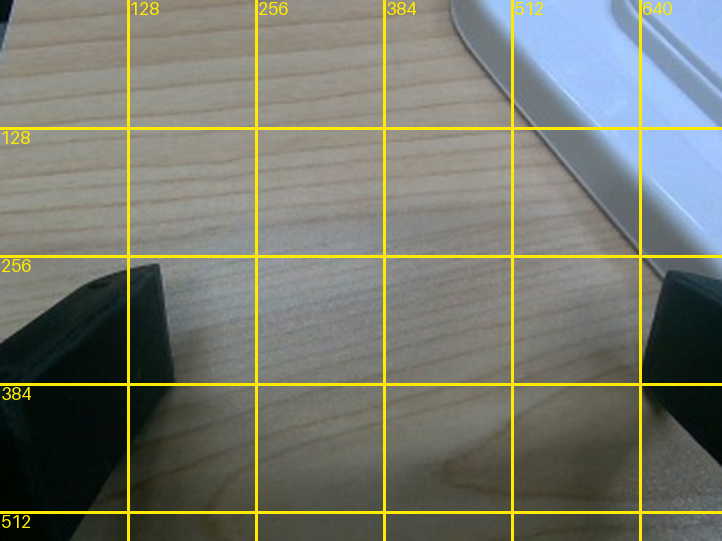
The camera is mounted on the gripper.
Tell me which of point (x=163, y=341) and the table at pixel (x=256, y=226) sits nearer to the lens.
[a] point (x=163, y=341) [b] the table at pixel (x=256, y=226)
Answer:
a
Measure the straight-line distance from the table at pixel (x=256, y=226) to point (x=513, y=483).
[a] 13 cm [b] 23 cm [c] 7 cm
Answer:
c
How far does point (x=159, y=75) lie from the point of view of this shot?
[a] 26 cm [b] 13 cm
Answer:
b
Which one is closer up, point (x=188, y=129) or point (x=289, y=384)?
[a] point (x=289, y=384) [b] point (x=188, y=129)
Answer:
a
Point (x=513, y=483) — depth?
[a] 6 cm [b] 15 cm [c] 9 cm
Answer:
c
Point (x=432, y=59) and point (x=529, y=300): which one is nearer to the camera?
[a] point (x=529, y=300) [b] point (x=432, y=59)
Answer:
a
